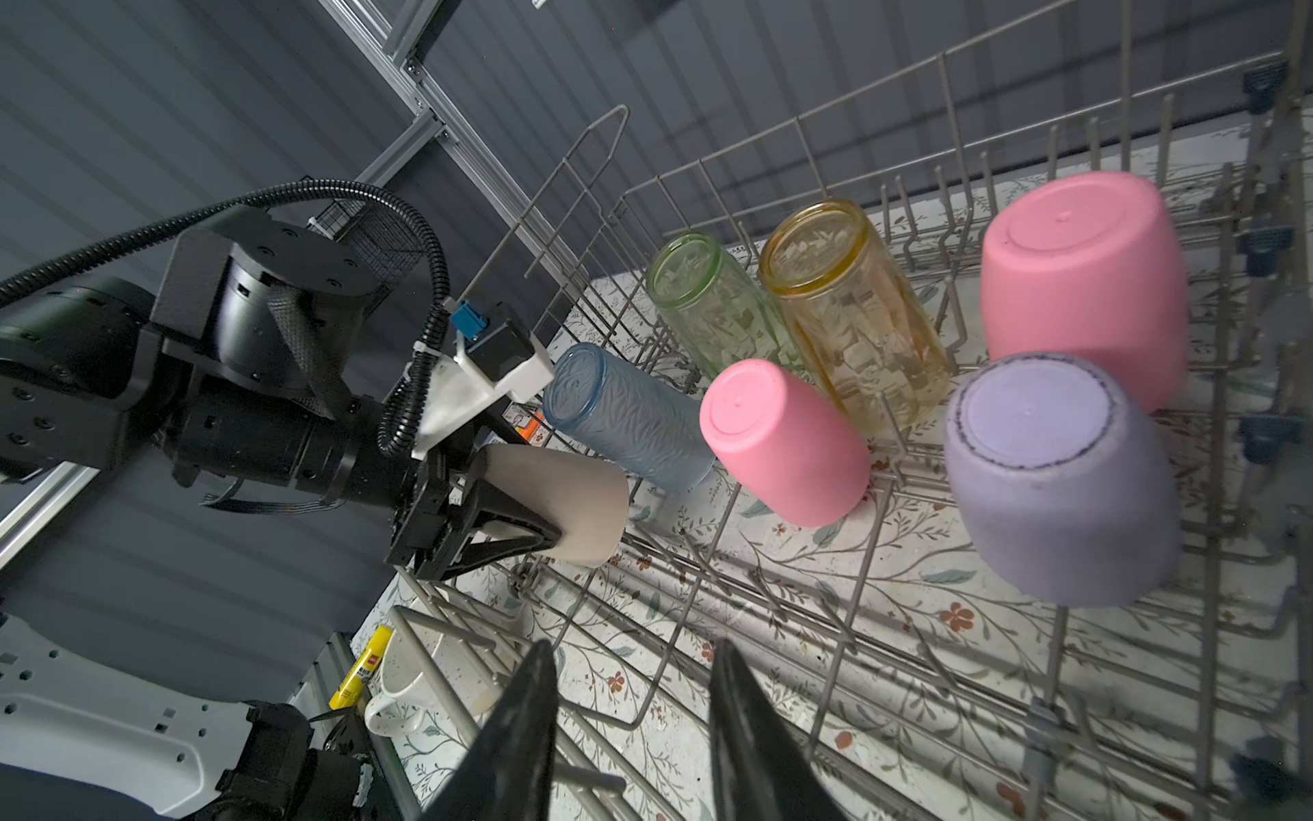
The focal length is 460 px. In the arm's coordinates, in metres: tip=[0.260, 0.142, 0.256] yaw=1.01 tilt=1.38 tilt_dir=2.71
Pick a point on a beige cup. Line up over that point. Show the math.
Beige cup: pixel (561, 505)
Spot straight below the gripper: below the picture
Offset right in the picture ≈ -0.125 m
Offset up in the picture ≈ 0.158 m
Picture right, in the arm's axes = (cos(yaw), sin(yaw)) = (cos(1.01), sin(1.01)) = (0.532, 0.847)
Picture up, in the arm's axes = (-sin(yaw), cos(yaw)) = (-0.847, 0.532)
Move = offset right × picture right + offset up × picture up = -0.125 × (0.532, 0.847) + 0.158 × (-0.847, 0.532) = (-0.200, -0.022) m
Target = tip + move = (0.260, 0.142) + (-0.200, -0.022) = (0.060, 0.120) m
Length of the move = √((-0.200)² + (-0.022)²) = 0.201 m
Lined up already (within 0.02 m)? 0.201 ≥ 0.02, so no
